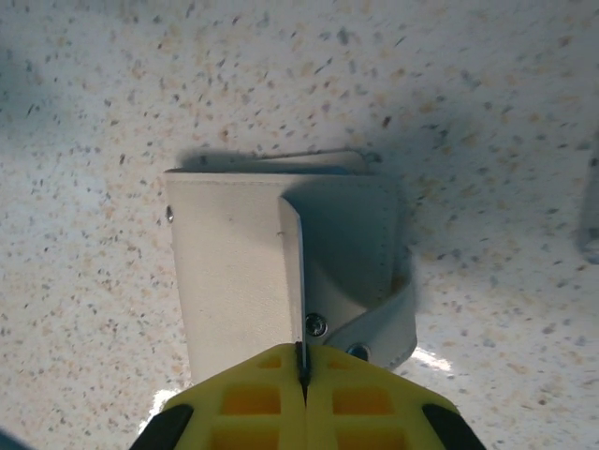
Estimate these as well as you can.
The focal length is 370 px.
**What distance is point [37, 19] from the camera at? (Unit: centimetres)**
14 cm.

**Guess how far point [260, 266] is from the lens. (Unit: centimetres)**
13 cm.

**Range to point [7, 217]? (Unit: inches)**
7 in.

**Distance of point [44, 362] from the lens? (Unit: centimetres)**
19 cm.

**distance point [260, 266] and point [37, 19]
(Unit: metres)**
0.13 m.

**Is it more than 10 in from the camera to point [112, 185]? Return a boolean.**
False

